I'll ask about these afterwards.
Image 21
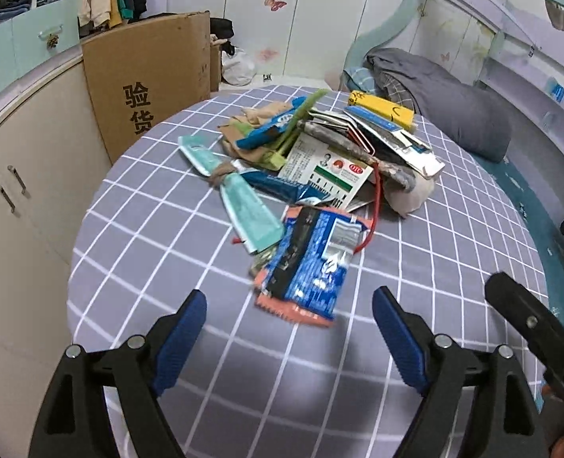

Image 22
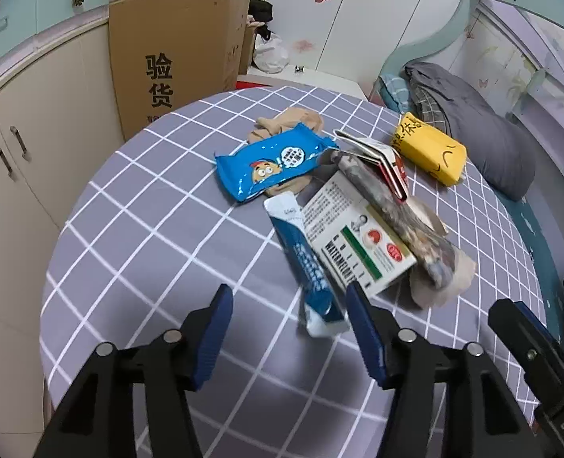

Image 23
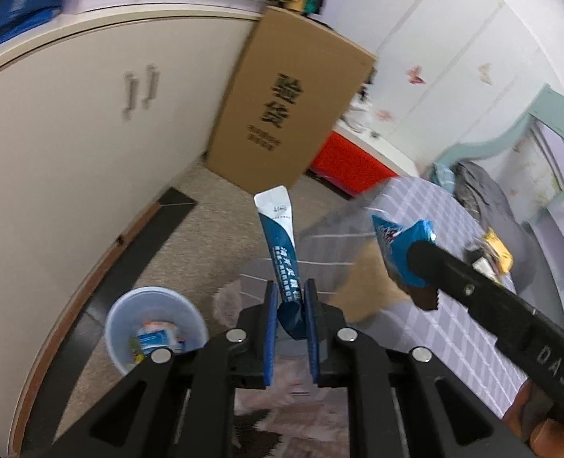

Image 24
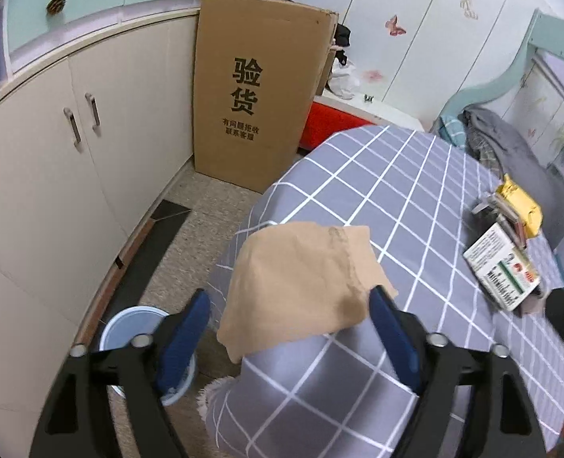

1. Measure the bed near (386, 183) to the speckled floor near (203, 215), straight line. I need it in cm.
94.7 cm
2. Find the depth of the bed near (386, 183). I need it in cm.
22.6 cm
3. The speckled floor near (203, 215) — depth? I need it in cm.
105.7 cm
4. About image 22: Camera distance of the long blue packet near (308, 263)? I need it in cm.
15.2 cm
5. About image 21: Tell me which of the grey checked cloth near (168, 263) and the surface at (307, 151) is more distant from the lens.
The surface at (307, 151)
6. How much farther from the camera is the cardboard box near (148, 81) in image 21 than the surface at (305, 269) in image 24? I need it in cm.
53.3 cm
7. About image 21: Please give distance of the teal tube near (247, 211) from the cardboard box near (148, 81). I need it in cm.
86.0 cm
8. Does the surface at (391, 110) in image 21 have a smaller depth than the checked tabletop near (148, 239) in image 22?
No
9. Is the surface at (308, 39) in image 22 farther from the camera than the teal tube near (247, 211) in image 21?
Yes
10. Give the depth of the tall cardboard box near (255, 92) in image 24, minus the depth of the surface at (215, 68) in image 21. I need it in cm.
-23.2 cm
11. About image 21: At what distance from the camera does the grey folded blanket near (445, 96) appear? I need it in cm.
86.4 cm
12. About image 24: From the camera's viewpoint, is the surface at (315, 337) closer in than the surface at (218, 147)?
Yes
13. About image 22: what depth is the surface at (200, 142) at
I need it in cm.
21.5 cm
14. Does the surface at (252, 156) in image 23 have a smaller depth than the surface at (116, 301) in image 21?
No
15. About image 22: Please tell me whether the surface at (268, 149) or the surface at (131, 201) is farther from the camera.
The surface at (268, 149)
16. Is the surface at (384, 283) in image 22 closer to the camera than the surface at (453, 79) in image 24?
Yes
